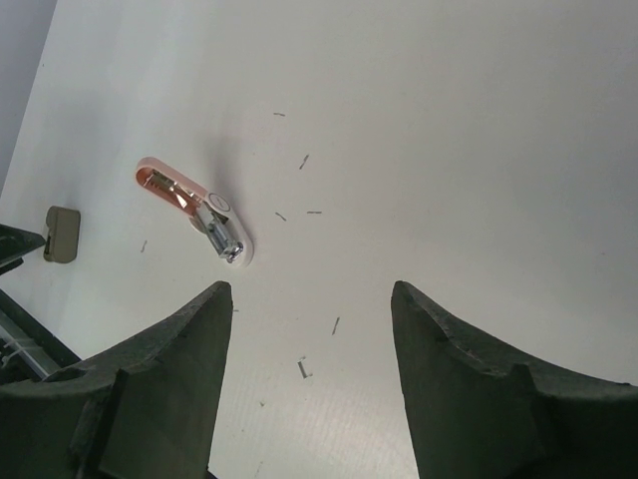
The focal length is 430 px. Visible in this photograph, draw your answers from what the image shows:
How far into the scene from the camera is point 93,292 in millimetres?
455

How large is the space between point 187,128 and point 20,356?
1.173 feet

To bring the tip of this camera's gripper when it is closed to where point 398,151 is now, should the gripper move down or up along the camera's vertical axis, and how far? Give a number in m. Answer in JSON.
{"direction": "up", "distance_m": 0.074}

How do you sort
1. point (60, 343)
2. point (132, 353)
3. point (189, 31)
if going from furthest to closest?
point (60, 343) → point (189, 31) → point (132, 353)

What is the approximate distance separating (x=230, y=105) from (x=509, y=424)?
14.30 inches

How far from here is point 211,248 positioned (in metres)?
0.362

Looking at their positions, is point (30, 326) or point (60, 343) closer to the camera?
point (60, 343)

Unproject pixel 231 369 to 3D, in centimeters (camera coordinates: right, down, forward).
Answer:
(-6.7, 10.0, 32.8)

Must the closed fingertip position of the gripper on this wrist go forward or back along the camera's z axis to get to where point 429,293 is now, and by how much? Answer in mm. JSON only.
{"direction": "forward", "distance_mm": 101}

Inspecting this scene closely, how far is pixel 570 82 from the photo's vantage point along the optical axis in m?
0.226

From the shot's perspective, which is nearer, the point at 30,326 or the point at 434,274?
the point at 434,274

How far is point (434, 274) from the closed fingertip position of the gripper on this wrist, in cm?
12.3

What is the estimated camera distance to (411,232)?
0.263 meters

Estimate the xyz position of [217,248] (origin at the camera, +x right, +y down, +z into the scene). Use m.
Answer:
(-0.079, 0.007, 0.333)

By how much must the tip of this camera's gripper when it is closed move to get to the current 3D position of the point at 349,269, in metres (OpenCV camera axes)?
(0.023, 0.003, 0.134)

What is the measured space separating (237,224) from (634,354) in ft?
0.867

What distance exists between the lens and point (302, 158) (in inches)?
12.65

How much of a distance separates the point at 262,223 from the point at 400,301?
0.705 ft

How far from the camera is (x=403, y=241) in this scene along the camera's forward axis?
0.265 m

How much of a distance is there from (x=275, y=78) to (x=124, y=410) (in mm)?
328

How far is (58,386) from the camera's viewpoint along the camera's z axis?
6.2 centimetres

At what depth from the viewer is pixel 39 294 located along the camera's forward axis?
0.523 metres

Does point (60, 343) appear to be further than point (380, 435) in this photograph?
Yes

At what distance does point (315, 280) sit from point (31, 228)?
1.532ft

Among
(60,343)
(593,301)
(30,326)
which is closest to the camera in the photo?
(593,301)

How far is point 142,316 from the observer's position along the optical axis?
0.401 metres

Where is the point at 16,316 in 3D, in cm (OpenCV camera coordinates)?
(-39.5, 10.1, 55.1)
